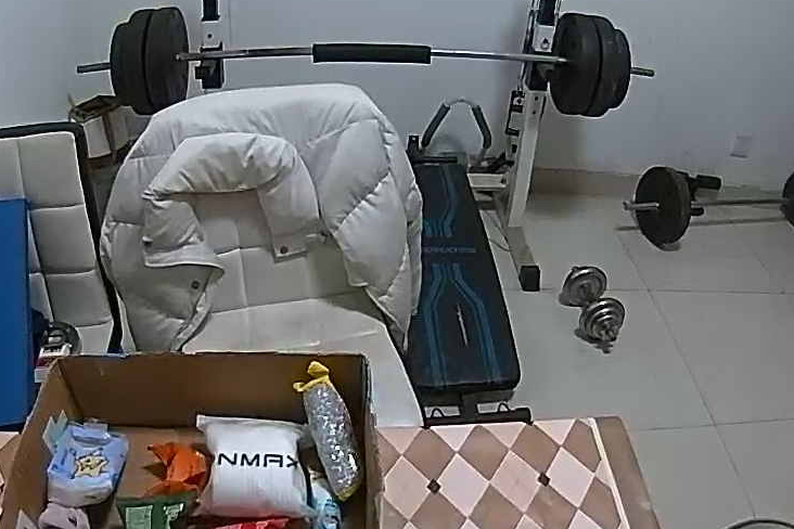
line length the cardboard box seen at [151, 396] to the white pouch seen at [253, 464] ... 0.146 m
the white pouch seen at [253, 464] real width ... 0.086 m
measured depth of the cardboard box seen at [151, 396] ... 0.652 m
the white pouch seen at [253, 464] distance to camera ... 0.596 m
